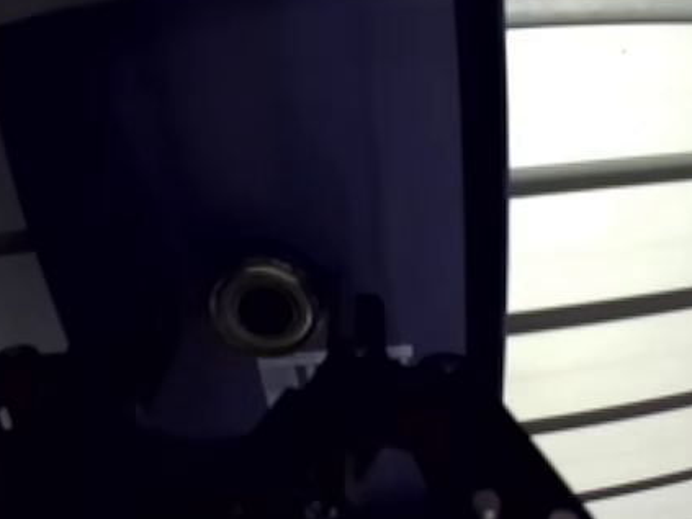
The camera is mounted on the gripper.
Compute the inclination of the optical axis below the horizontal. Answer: Approximately 61°
